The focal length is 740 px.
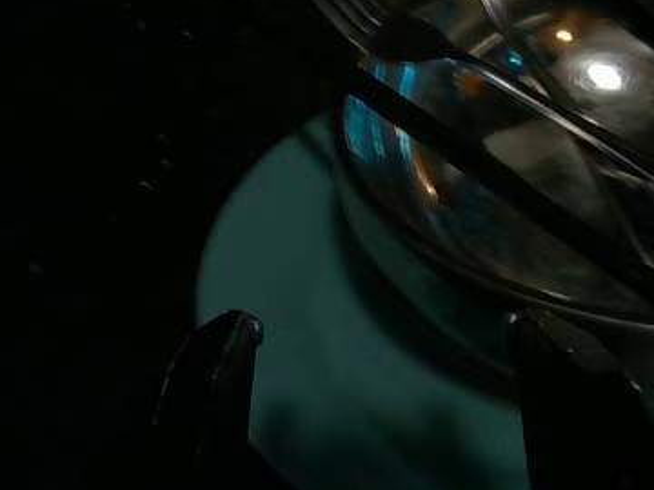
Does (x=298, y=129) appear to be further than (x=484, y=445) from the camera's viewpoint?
Yes

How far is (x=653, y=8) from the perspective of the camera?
9.32 inches

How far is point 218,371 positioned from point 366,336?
5.62 inches

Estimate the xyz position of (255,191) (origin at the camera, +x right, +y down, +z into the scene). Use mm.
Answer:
(-29, -21, 292)

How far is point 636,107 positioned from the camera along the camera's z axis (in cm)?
23.5

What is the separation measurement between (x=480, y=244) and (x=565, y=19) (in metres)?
0.103

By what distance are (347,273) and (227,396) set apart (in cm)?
16.2

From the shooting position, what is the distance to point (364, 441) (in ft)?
0.647

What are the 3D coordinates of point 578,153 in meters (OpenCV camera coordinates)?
(0.077, -0.028, 0.225)

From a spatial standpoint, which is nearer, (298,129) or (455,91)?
(455,91)

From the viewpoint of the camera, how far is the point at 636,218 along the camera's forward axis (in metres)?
0.211

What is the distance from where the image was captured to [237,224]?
0.278 metres

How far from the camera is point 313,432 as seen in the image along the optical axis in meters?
0.202

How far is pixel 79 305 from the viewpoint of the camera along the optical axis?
280mm

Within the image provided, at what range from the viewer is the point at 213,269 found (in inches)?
10.36

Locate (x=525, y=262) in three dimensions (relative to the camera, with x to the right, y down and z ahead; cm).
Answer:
(4.8, 0.4, 17.8)

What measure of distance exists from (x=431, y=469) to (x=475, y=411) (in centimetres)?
2.2

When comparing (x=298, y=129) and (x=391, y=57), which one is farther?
(x=298, y=129)

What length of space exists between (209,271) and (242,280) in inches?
0.59

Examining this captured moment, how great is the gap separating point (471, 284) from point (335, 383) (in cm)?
6.4

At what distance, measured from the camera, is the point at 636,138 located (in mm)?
232
